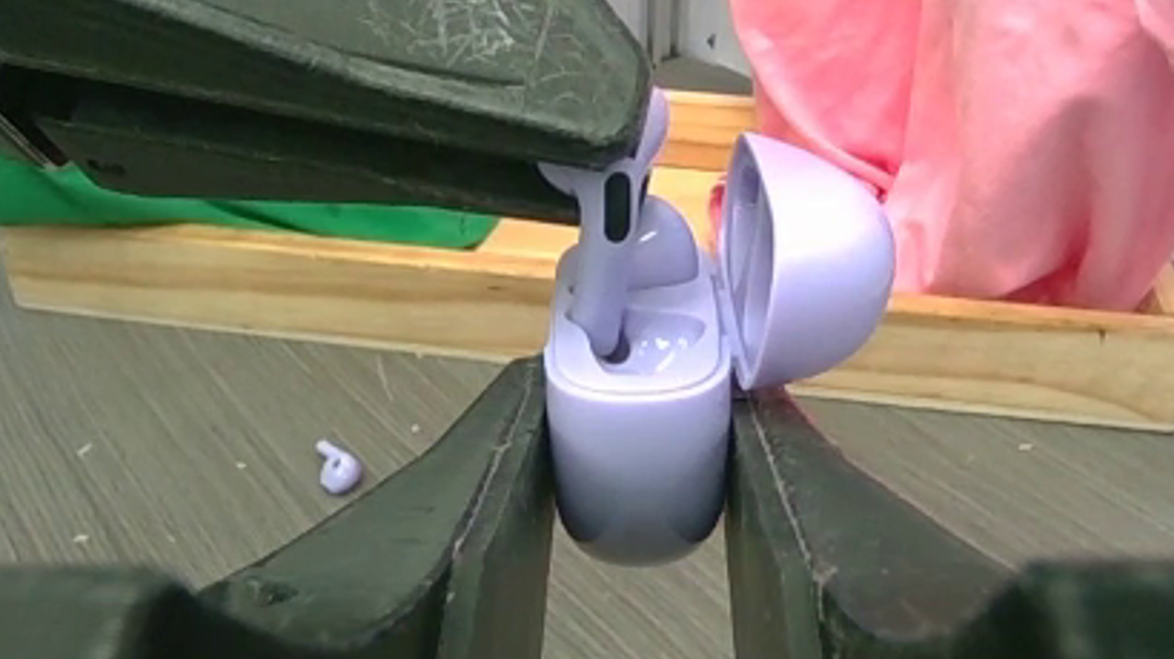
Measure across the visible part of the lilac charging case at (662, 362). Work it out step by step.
Real size ≈ 4.7 cm
Edges: (555, 495), (826, 161)
Apparent size = √((826 − 555)² + (495 − 161)²) = 430 px
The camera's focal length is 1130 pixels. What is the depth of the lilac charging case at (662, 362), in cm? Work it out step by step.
Depth = focal length × real size / apparent size = 1130 × 4.7 / 430 = 12.4 cm
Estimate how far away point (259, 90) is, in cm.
11.5
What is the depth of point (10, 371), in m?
0.52
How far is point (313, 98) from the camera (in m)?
0.12
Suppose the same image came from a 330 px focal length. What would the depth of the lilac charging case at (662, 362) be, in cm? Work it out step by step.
Depth = focal length × real size / apparent size = 330 × 4.7 / 430 = 3.6 cm
